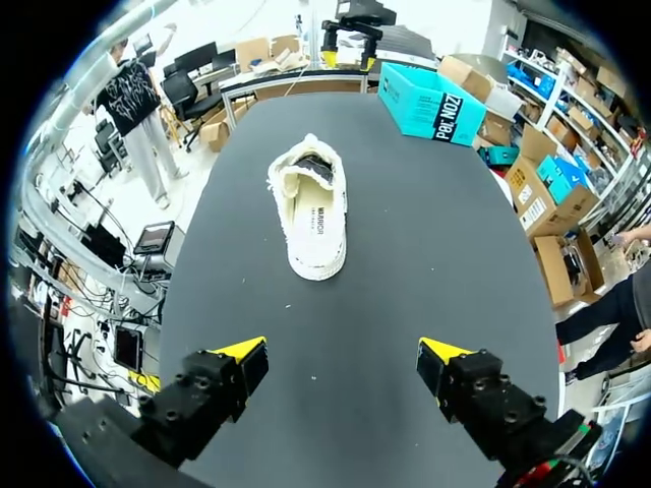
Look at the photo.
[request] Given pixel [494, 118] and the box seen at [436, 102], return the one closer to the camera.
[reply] The box seen at [436, 102] is closest.
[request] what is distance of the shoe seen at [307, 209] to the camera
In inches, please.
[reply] 12.2 inches.
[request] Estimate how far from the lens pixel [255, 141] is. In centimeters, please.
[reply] The camera is 44.7 centimeters from pixel [255, 141].
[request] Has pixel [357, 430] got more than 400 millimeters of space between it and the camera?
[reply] nope
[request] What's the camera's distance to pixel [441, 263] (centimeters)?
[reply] Its depth is about 29.6 centimeters.
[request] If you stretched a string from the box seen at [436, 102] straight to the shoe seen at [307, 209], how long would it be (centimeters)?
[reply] Approximately 41.2 centimeters.
